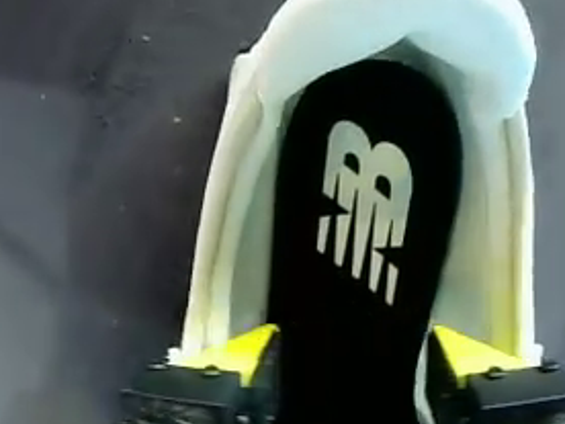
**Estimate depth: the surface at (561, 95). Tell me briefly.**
In camera coordinates, the surface at (561, 95) has a depth of 17.1 centimeters.

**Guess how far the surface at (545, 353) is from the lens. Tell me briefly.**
Seen from the camera, the surface at (545, 353) lies at a depth of 19.7 centimeters.

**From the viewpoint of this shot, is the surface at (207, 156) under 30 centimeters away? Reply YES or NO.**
YES

